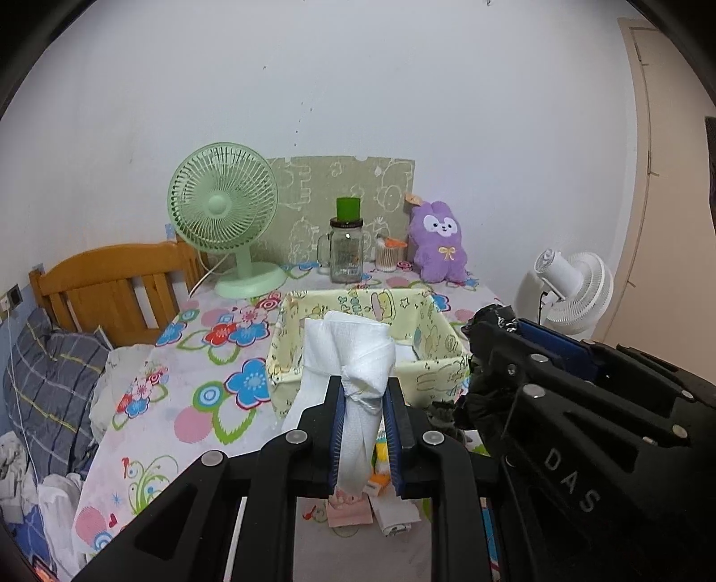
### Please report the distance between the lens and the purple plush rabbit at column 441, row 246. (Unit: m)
Somewhere near 0.616m.

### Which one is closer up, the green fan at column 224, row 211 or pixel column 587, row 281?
Should be the green fan at column 224, row 211.

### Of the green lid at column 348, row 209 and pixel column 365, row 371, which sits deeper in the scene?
Farther: the green lid at column 348, row 209

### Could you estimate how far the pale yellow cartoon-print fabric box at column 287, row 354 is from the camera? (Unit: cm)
Its depth is about 29.6cm.

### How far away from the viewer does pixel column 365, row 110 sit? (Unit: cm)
Close to 54.2cm.

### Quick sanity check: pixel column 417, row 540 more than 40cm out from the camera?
no

